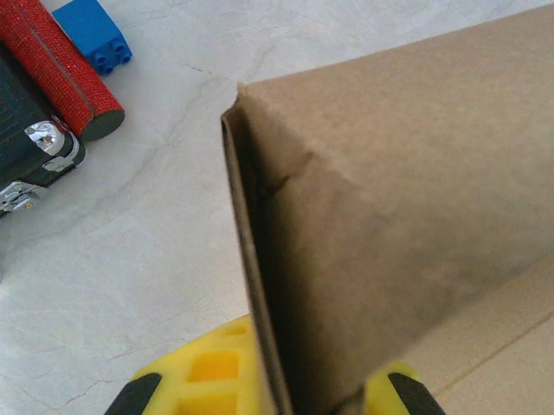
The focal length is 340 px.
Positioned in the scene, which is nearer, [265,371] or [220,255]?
[265,371]

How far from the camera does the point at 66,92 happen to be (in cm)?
23.0

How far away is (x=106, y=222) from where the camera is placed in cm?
26.4

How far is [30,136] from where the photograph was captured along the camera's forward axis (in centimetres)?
19.9

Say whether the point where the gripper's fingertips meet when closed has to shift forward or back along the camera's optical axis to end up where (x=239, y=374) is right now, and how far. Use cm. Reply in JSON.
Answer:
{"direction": "back", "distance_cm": 2.7}

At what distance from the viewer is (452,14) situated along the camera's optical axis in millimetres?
321

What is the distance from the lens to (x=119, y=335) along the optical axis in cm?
26.0

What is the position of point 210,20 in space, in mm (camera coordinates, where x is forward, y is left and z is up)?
(288, 52, 161)

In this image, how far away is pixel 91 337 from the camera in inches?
10.11

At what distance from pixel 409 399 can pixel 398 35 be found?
0.334 m

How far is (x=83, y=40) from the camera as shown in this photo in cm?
24.1

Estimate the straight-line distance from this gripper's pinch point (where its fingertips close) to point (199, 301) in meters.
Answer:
0.191

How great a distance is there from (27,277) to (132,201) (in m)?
0.095

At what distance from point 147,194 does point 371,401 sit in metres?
0.247

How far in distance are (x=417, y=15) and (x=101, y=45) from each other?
27.7cm

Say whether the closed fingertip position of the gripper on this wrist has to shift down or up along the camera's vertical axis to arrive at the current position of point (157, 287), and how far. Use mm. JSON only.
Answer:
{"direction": "down", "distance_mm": 27}

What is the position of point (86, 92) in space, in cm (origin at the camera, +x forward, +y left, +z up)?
(23.3, 12.9, 8.0)

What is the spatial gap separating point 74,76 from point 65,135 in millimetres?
47

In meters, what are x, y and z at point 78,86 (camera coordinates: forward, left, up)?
(0.232, 0.133, 0.084)

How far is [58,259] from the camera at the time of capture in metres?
0.258

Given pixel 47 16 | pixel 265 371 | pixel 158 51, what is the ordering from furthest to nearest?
pixel 158 51 → pixel 47 16 → pixel 265 371

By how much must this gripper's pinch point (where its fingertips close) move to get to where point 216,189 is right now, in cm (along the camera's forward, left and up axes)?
(18.6, 4.6, 5.1)

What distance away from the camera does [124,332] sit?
0.855 feet

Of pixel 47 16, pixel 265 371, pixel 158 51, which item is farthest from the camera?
pixel 158 51

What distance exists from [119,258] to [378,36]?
29.6 centimetres

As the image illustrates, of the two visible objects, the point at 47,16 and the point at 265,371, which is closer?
the point at 265,371
